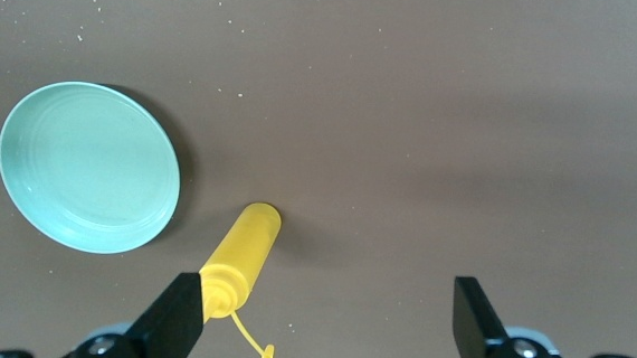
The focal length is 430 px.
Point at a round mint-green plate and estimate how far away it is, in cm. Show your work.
Location: (91, 166)
Edge pixels: (22, 100), (156, 234)
Size in pixels = sqrt((156 - 22)^2 + (234 - 100)^2) = 190 px
Physical size ≈ 19.8 cm
Depth = focal length * physical size / size in pixels = 430 * 19.8 / 190 = 44.8 cm
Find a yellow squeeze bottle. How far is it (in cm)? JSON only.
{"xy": [241, 257], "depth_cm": 39.4}
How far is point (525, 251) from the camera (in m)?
0.50
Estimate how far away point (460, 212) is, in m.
0.49
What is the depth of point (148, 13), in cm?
44.5
